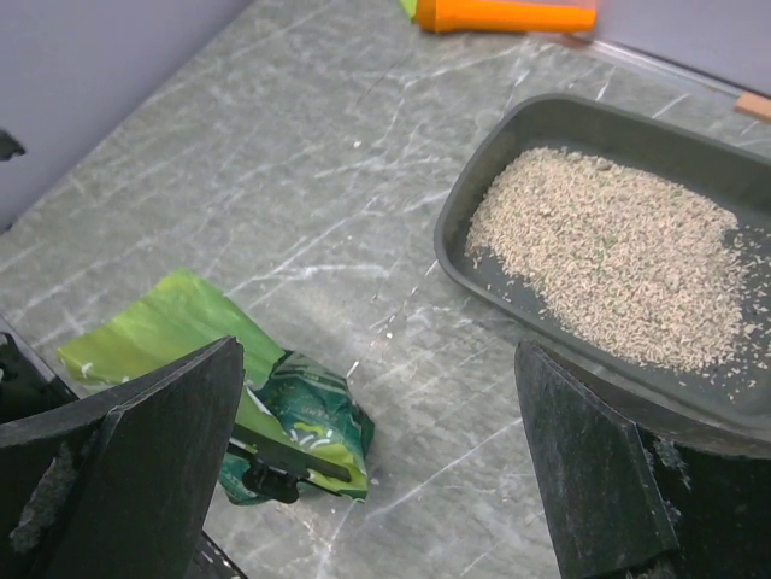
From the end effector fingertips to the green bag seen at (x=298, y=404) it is 0.246 meters.
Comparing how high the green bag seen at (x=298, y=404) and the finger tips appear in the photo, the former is lower.
